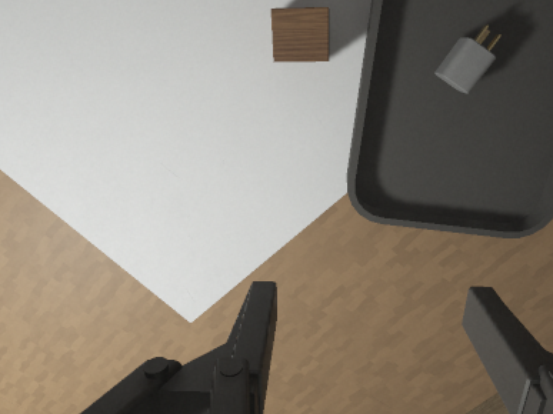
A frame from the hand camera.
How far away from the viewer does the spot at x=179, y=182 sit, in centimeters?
40.4
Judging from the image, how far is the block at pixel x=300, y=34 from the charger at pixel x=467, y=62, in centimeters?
13.2
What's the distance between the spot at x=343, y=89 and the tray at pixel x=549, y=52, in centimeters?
17.5
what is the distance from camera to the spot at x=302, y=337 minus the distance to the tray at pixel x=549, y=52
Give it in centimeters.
15.7
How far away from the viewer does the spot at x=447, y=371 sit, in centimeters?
45.6
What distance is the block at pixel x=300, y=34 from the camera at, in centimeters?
29.5
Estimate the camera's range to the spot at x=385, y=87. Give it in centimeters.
33.7
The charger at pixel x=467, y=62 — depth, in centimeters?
29.0
